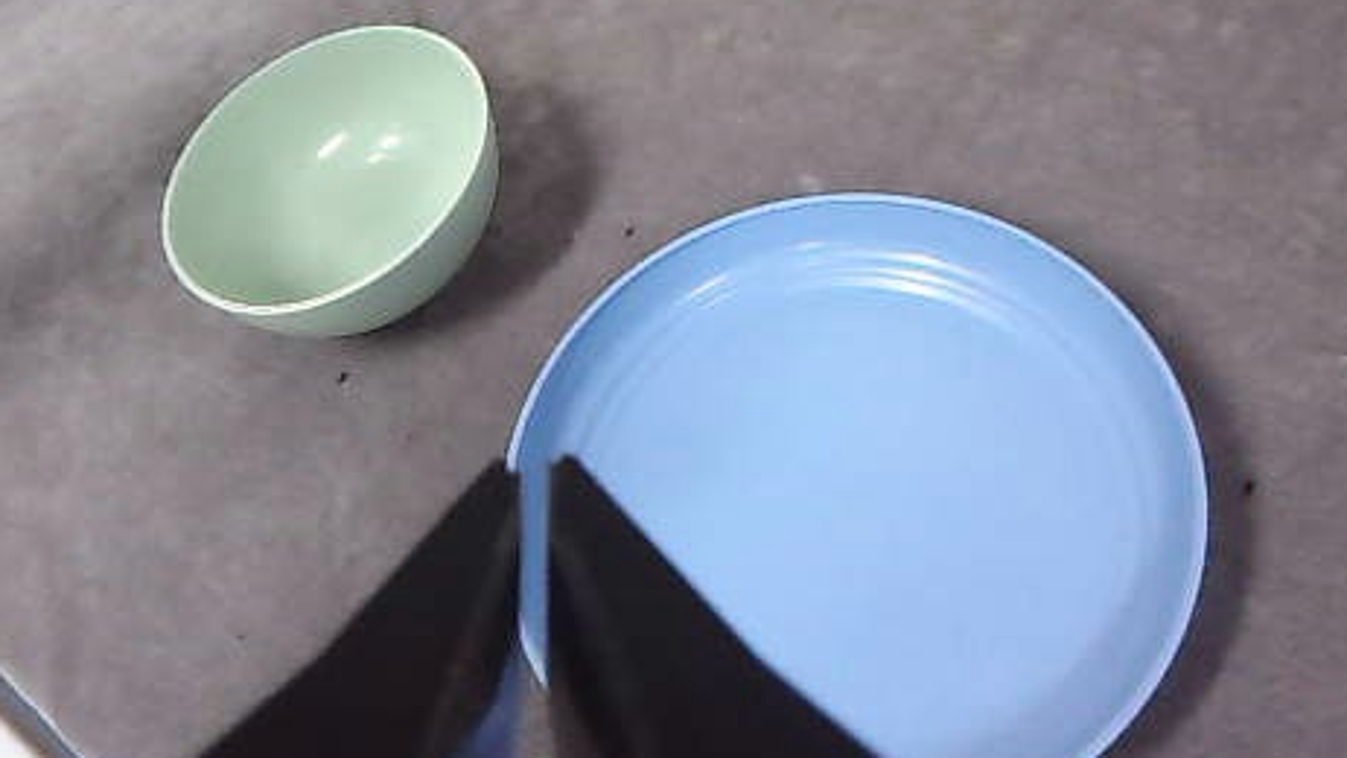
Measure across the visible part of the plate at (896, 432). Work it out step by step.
Real size ≈ 19.5 cm
Edge pixels: (544, 367), (1192, 597)
Apparent size = √((1192 - 544)² + (597 - 367)²) = 688 px
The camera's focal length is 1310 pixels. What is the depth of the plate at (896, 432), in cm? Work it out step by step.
Depth = focal length · real size / apparent size = 1310 · 19.5 / 688 = 37.1 cm
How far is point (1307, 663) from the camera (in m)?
0.333
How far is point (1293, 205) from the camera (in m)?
0.405
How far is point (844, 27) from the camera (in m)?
0.510
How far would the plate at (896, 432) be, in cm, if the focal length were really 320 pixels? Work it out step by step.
Depth = focal length · real size / apparent size = 320 · 19.5 / 688 = 9.1 cm
